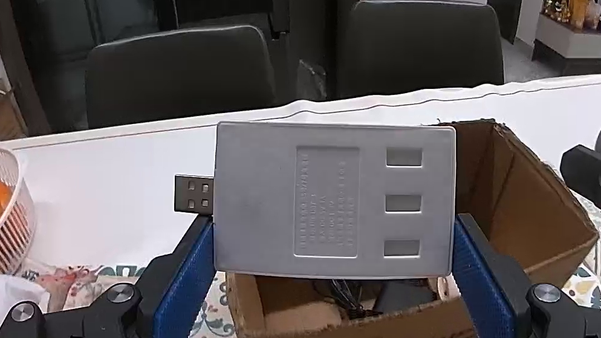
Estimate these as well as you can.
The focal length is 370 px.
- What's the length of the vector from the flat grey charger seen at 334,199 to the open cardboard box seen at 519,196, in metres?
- Approximately 0.235 metres.
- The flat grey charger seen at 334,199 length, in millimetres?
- 75 millimetres or so.
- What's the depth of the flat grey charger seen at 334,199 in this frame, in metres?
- Somewhere near 0.109 metres.
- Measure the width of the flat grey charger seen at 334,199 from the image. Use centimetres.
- I'd estimate 4.8 centimetres.
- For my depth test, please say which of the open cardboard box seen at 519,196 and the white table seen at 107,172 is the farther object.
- I think the white table.
